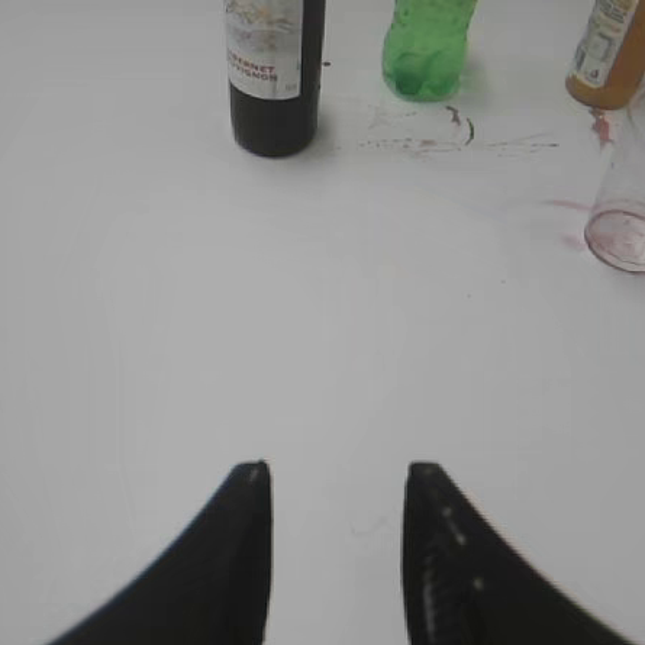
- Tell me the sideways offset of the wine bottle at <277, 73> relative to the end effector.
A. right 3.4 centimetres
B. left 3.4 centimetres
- B. left 3.4 centimetres
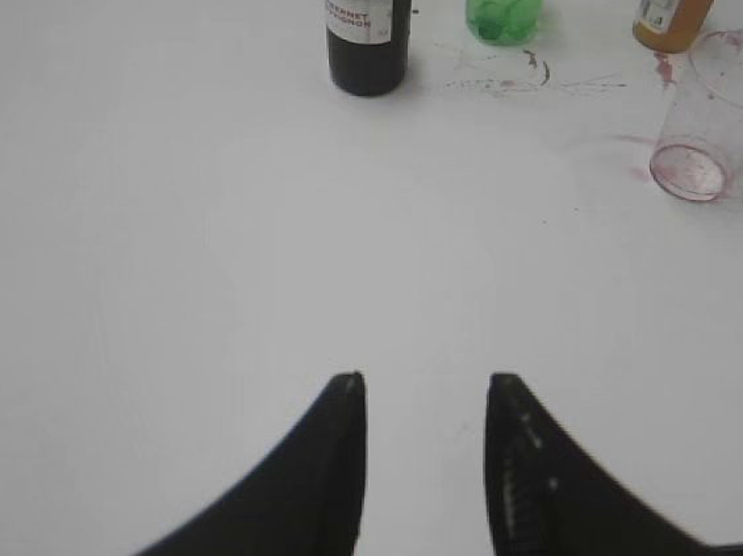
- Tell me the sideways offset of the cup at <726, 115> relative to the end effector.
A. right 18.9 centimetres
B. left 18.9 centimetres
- A. right 18.9 centimetres
